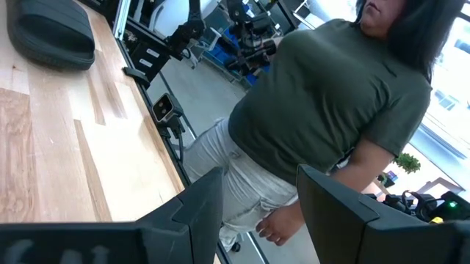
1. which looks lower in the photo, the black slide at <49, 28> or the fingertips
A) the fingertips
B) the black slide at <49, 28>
A
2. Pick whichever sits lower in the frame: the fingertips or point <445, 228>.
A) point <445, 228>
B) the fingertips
A
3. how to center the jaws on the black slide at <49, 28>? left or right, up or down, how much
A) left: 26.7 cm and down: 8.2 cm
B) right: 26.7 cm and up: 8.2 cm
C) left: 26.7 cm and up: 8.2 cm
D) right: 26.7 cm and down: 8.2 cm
C
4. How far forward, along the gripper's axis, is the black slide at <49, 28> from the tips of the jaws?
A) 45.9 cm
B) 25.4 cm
B
